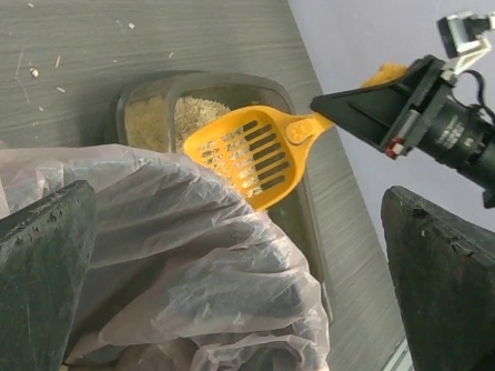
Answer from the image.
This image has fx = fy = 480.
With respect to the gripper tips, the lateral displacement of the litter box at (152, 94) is 89 mm to the left.
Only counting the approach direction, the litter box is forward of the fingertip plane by 250 mm.
